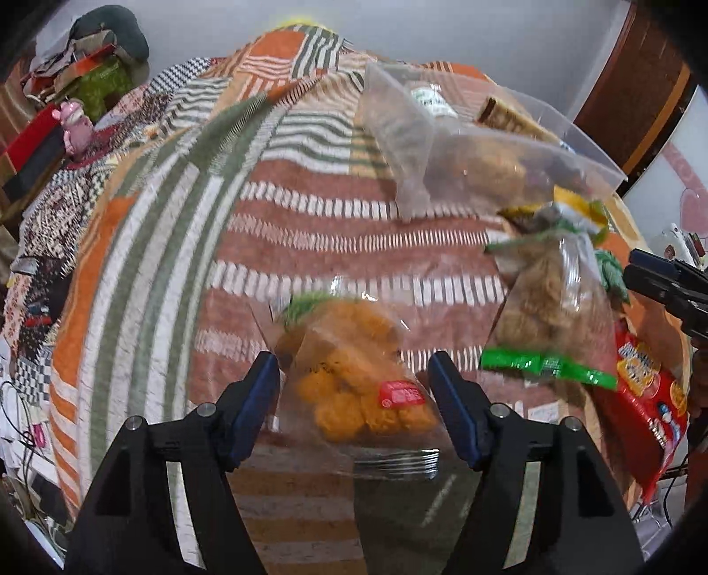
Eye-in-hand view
<question>Guess how far the point at (519, 328) is from the lens.
1) 77 mm
2) 119 mm</question>
<answer>2</answer>
<question>Using depth, how far is the patchwork quilt @ (177, 212) from the green strip @ (549, 366)?
1) 253 mm
2) 519 mm</question>
<answer>1</answer>
<question>Work out how far the green strip @ (549, 366) is from the camera's viewpoint.
1) 443 mm
2) 107 mm
3) 276 mm
4) 172 mm</question>
<answer>2</answer>
<question>the point at (489, 216) vs the point at (354, 278), which is further away
1) the point at (489, 216)
2) the point at (354, 278)</question>
<answer>1</answer>
<question>Give the depth of the patchwork quilt @ (177, 212) relative to the camera.
1) 231 mm
2) 163 mm
3) 327 mm
4) 115 mm</question>
<answer>2</answer>
<question>From where the camera sits, does the point at (406, 201) lie nearer than the point at (241, 151)?
1) Yes
2) No</question>
<answer>1</answer>
